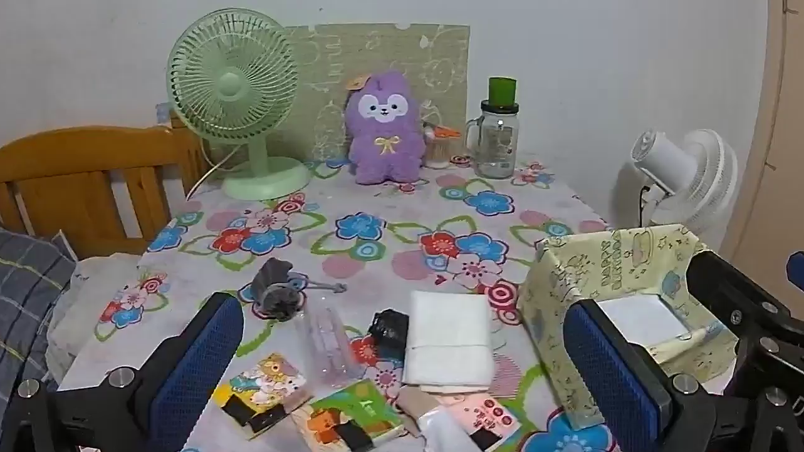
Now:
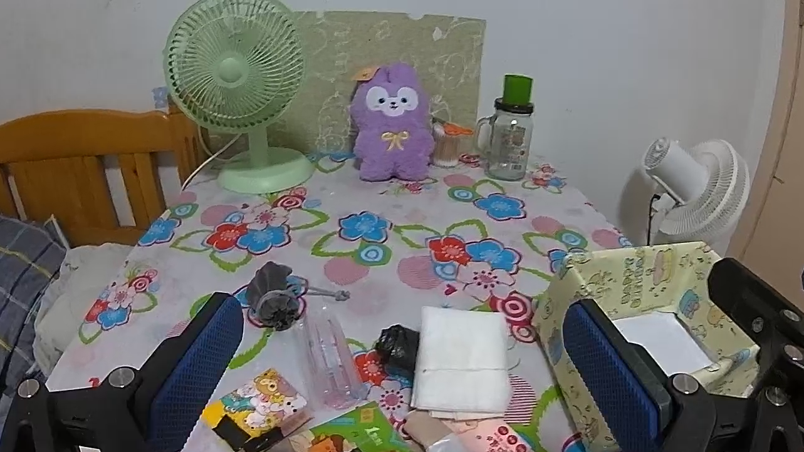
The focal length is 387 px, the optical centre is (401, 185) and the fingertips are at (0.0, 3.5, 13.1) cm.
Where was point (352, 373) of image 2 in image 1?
[349, 356]
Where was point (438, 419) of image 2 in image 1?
[427, 393]
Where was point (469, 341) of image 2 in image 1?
[455, 320]
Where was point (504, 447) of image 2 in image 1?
[490, 418]
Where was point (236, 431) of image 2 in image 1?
[243, 408]
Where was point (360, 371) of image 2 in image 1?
[356, 354]
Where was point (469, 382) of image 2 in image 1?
[455, 357]
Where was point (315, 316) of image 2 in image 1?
[315, 306]
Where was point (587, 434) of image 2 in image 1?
[569, 405]
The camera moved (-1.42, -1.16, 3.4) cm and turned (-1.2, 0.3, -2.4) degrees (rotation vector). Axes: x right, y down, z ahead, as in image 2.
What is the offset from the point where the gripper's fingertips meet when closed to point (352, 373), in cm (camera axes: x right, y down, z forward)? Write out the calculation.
In image 1: (349, 356)
Lens distortion: too large to triangulate
Estimated depth ≈ 29.3 cm
Right of the camera ≈ -4.0 cm
Down from the camera ≈ 15.6 cm
From the fingertips = (right, down, depth) − fingertips = (-4.0, 15.6, 29.3) − (0.0, 3.5, 13.1) = (-4.0, 12.1, 16.2) cm
Is that point where the fingertips would close? no
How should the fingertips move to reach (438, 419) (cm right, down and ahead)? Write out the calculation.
In image 1: (427, 393)
Lens distortion: too large to triangulate
Estimated depth ≈ 25.0 cm
Right of the camera ≈ 2.8 cm
Down from the camera ≈ 17.4 cm
From the fingertips = (right, down, depth) − fingertips = (2.8, 17.4, 25.0) − (0.0, 3.5, 13.1) = (2.8, 13.9, 11.9) cm
Is that point where the fingertips would close? no
